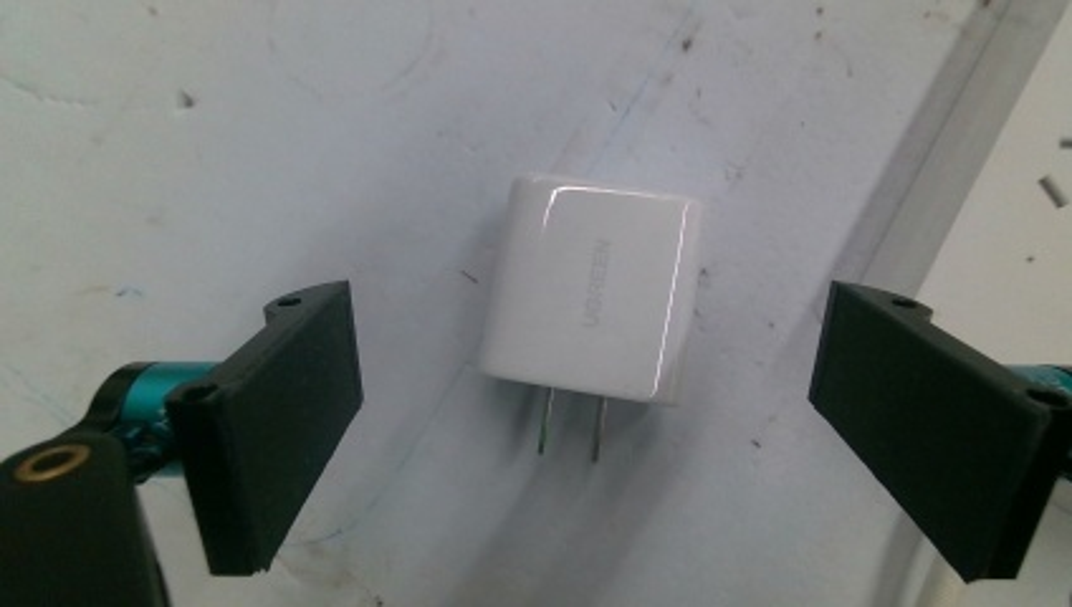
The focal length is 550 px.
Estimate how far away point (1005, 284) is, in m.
0.146
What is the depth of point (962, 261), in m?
0.147
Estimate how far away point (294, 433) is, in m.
0.080
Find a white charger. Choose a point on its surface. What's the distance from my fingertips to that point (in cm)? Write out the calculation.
Where the fingertips would meet: pixel (583, 339), depth: about 11.4 cm
White charger: pixel (592, 284), depth: about 11.9 cm
Forward = object depth - fingertip depth = 11.9 - 11.4 = 0.5 cm
Right of the fingertips: about 0.3 cm
Down from the fingertips: about -1.2 cm
Total distance = sqrt(forward^2 + right^2 + down^2) = sqrt(0.5^2 + 0.3^2 + (-1.2)^2) = 1.3 cm
